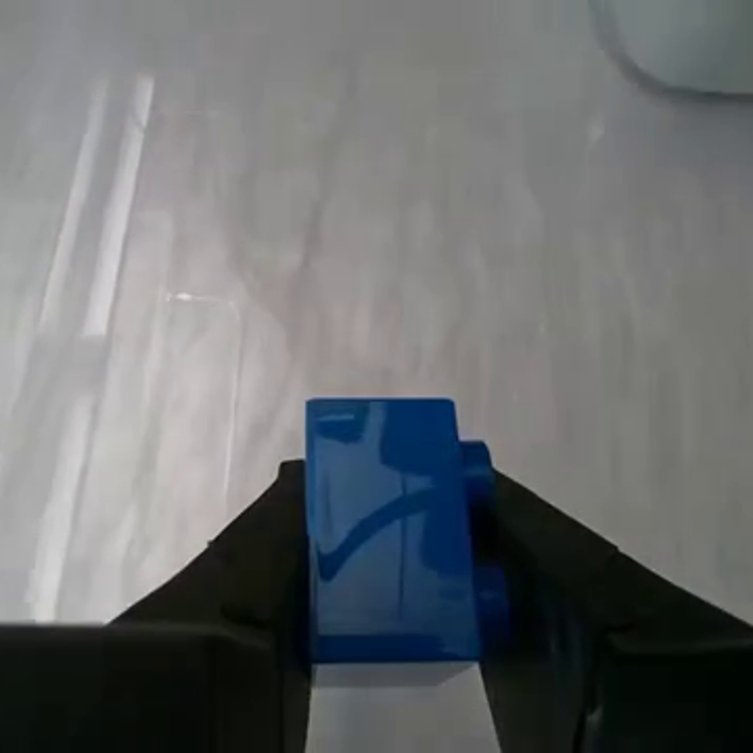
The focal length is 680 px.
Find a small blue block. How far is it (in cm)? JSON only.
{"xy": [390, 519], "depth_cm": 8.3}
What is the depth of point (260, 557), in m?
0.073
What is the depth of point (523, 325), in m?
0.199
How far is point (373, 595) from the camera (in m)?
0.079
